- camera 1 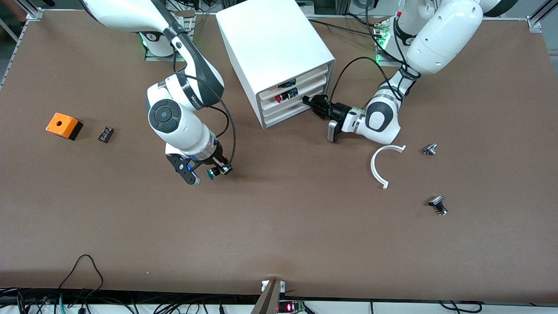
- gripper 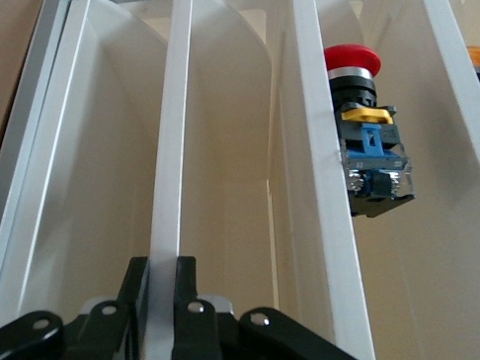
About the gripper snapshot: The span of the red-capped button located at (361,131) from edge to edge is 1.1 inches.
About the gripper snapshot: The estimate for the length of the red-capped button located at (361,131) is 3.1 inches.
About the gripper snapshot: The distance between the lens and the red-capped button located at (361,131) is 6.5 inches.
